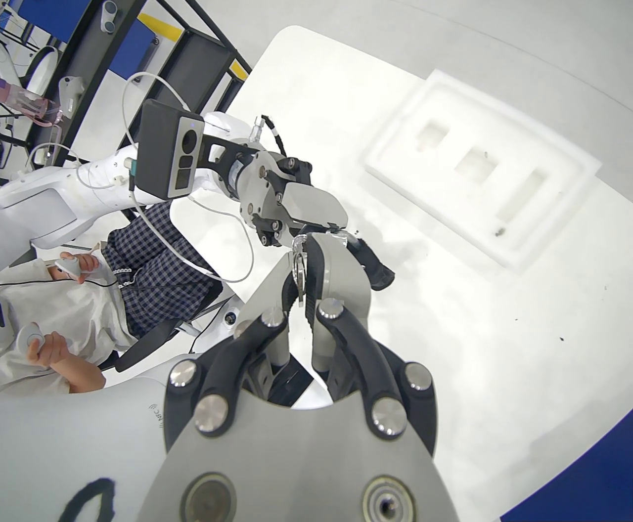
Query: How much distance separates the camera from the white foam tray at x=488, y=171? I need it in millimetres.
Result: 379 millimetres
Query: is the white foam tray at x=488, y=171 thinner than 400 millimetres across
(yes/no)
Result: yes
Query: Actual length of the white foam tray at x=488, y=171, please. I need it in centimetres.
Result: 31.6 centimetres
